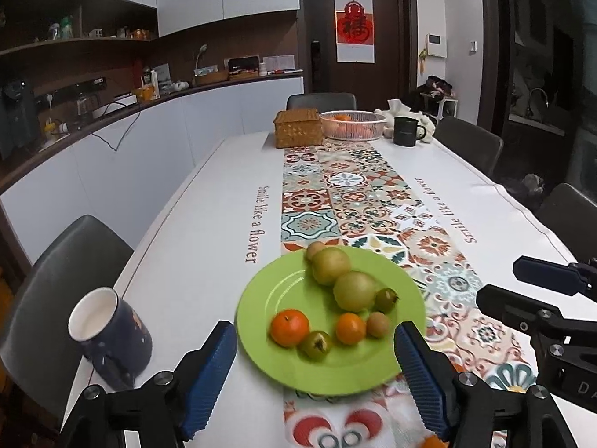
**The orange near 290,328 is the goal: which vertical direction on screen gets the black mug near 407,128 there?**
down

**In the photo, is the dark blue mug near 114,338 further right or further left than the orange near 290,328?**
left

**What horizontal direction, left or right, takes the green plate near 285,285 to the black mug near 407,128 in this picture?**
right

